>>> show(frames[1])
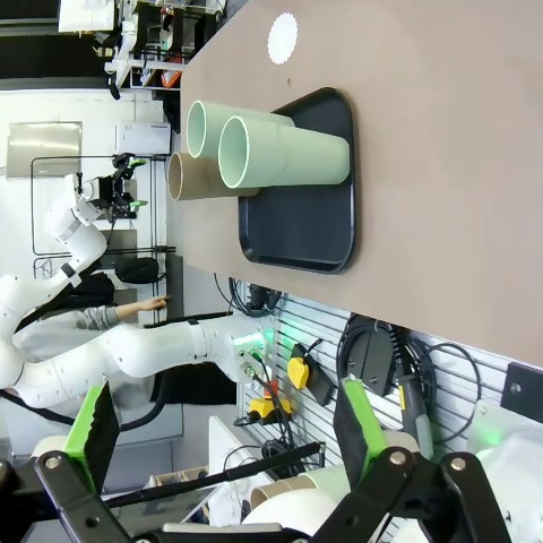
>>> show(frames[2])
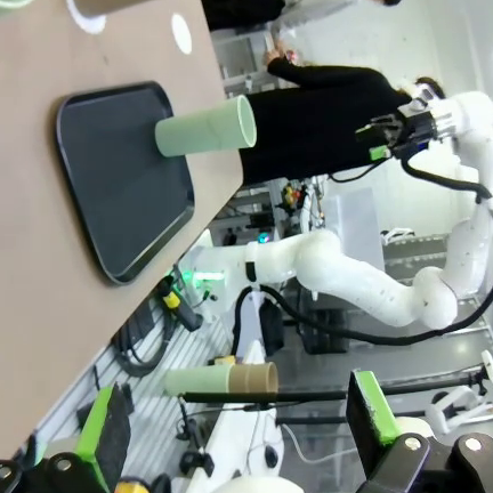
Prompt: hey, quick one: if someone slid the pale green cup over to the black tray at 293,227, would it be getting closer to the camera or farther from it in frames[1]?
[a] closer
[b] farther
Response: b

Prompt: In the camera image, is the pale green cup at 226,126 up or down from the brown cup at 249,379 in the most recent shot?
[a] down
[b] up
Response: b

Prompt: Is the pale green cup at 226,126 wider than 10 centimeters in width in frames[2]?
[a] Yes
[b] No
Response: b

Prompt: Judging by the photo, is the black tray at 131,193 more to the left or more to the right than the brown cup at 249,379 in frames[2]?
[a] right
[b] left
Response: b

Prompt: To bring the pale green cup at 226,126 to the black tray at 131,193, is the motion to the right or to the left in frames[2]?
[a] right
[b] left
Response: b

